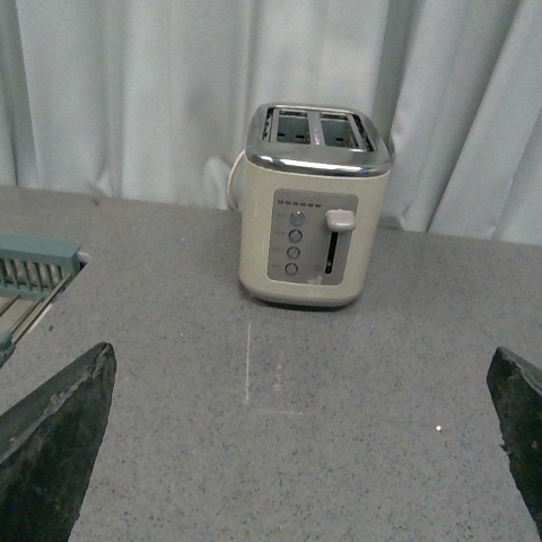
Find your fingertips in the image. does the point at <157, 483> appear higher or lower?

The point at <157, 483> is lower in the image.

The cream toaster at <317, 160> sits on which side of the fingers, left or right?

Relative to the end effector, the cream toaster at <317, 160> falls on the right.

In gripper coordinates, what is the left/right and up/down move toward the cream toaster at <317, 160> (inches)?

The in-plane displacement from the gripper axis to the cream toaster at <317, 160> amounts to 2.0 inches right and 2.0 inches down.

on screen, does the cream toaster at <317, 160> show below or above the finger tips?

The cream toaster at <317, 160> appears above the finger tips in the camera image.

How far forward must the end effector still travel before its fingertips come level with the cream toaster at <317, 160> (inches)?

Along where the gripper points, the separation between its tips and the cream toaster at <317, 160> is 14.0 inches.

